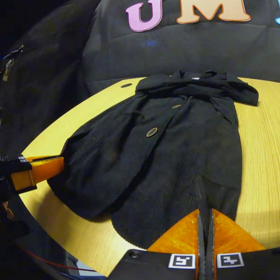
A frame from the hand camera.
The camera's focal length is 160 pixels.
Query: How far into the scene is the garment at (167, 148), counting from the camera in centimetres? Number only.
Result: 22.8
Query: depth check: the spot at (271, 97) beyond the spot at (250, 258)? Write 1 for yes and 0 for no.
Result: 1
Query: Compared with the spot at (164, 156), is the spot at (152, 114) closer to the camera? Write 1 for yes and 0 for no.
Result: 0
Query: I'd like the distance from the camera to the spot at (93, 185). Use centimetres. Number only.
Result: 20.7
Query: how far is the garment at (167, 148) from the spot at (250, 258) in real life
Use centimetres. Number only.
Result: 19.5
Query: So how far away from us is the spot at (157, 263) in this picture in centimetres? Number only.
Result: 5.6
Query: Find the real distance, not the image one, between the spot at (93, 185) and the spot at (157, 263). Use centimetres. Number only.
Result: 16.7
Query: please estimate depth for the spot at (235, 189)
Use centimetres. Number only.
Result: 14.1
